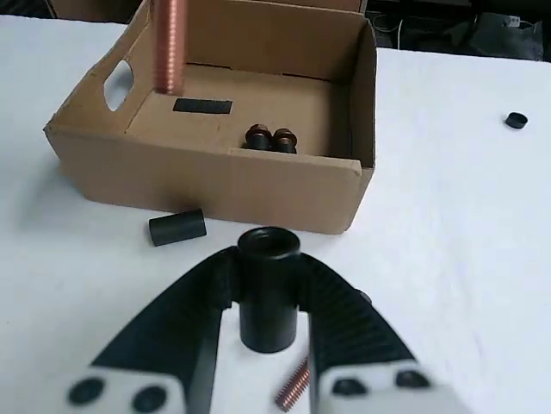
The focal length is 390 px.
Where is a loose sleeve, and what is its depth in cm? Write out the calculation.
Location: (176, 228)
Endpoints: (150, 233), (204, 222)
Size in pixels = sqrt((204 - 150)^2 + (233 - 222)^2) = 55 px
Actual size: about 3.3 cm
Distance = focal length * actual size / size in pixels = 390 * 3.3 / 55 = 23.4 cm
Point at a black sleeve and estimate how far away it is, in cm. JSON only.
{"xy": [269, 294], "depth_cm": 12.3}
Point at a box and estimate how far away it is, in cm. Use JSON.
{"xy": [216, 185], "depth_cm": 23.6}
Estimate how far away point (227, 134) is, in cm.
31.7
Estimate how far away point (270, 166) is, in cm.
21.7
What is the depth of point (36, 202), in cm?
27.1
